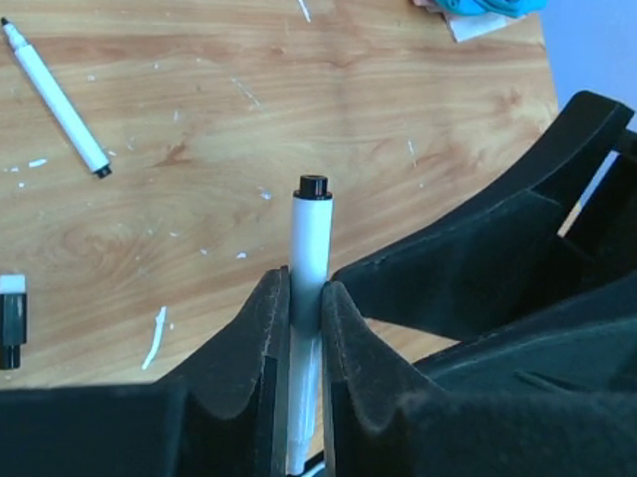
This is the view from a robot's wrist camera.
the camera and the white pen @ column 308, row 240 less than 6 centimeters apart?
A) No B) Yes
A
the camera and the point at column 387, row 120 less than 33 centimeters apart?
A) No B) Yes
A
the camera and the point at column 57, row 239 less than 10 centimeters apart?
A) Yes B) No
B
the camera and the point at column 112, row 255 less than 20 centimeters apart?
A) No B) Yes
A
